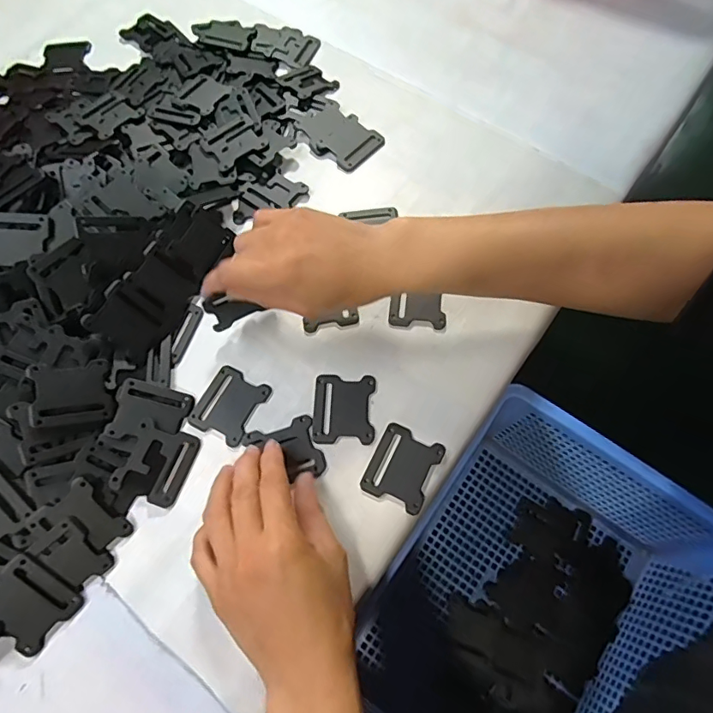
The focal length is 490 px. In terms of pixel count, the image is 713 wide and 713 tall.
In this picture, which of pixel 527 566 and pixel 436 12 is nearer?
pixel 527 566

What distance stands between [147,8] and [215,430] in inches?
19.71

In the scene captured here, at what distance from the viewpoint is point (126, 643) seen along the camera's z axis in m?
0.302

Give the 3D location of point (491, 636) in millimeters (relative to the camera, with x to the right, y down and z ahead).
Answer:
(120, 249, 435)

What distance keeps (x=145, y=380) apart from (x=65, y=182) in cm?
17.5

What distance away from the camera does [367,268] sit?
311 millimetres

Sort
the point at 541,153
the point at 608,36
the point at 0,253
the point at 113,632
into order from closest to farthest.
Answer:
1. the point at 113,632
2. the point at 0,253
3. the point at 541,153
4. the point at 608,36

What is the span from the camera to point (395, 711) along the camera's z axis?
407 millimetres

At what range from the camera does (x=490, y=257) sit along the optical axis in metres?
0.304

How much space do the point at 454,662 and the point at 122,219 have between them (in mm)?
459

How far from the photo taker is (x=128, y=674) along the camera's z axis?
0.297 m

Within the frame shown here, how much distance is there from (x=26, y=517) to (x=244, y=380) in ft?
0.530

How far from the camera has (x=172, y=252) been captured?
384mm

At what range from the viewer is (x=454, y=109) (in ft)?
1.547

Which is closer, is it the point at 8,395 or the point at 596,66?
the point at 8,395

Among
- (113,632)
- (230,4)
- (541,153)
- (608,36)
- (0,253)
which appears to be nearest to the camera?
(113,632)

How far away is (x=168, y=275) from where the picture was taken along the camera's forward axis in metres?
0.384

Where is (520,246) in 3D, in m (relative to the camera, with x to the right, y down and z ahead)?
(0.100, -0.067, 0.297)

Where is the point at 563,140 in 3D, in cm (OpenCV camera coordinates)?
(19.2, -20.1, 45.3)

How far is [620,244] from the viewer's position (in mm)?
278

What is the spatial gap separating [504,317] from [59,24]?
0.587 metres

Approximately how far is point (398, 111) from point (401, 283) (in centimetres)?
23.9
